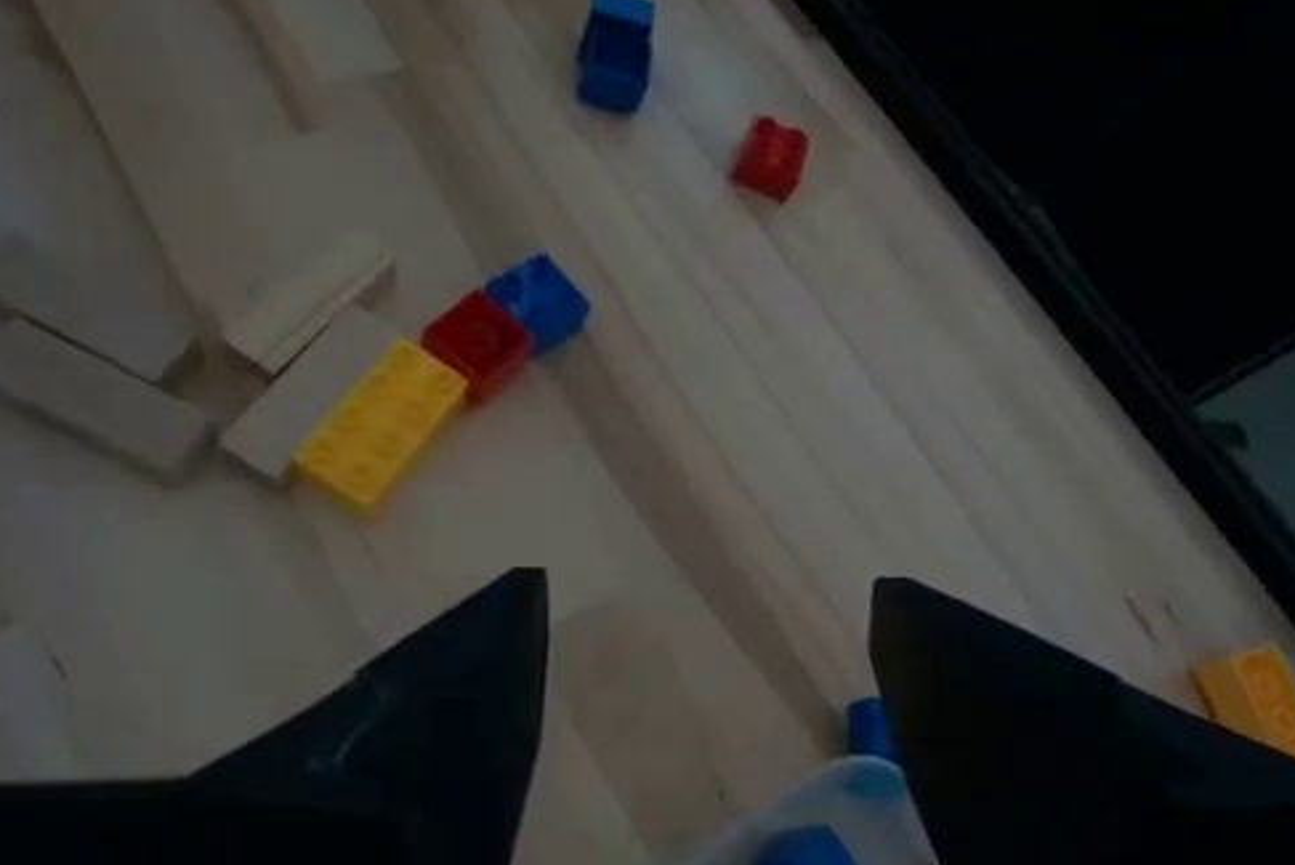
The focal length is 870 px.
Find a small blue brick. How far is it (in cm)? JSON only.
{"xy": [538, 294], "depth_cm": 35.6}
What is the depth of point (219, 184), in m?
0.357
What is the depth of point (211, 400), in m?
0.318
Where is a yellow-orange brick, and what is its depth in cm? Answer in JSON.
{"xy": [378, 427], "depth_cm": 31.3}
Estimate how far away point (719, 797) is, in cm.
31.2
